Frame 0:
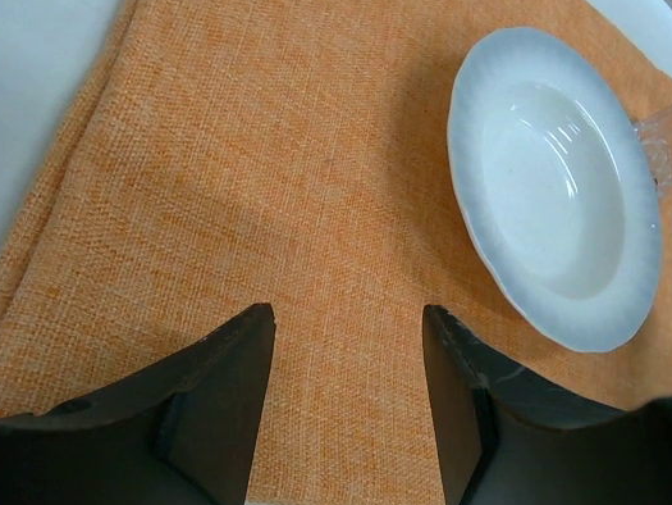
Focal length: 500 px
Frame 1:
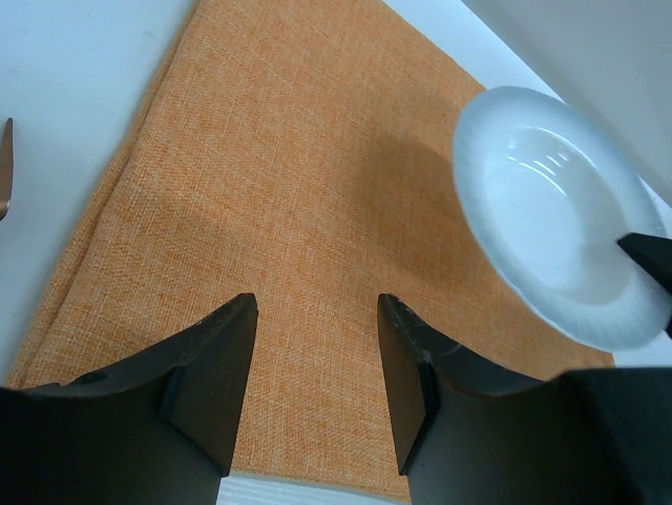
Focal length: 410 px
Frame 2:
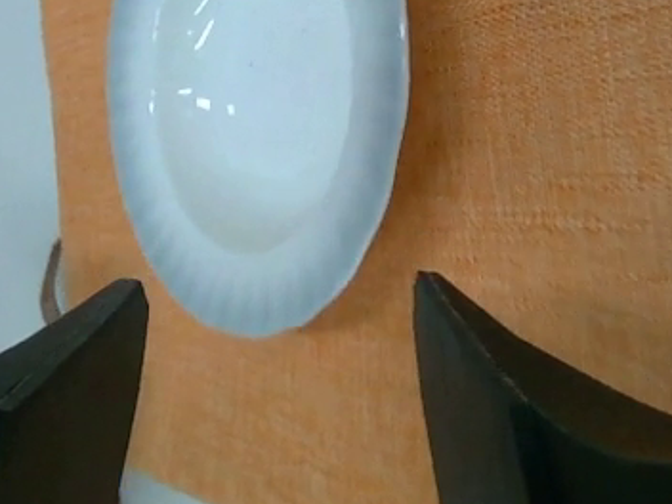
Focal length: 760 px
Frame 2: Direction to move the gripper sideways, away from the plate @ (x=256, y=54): right.
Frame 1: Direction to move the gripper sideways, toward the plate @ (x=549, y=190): right.
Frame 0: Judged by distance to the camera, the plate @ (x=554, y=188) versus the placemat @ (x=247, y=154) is farther.
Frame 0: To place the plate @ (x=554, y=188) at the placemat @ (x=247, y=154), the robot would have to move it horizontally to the left in the image.
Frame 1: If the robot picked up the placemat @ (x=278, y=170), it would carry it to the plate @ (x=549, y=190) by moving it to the right in the frame.
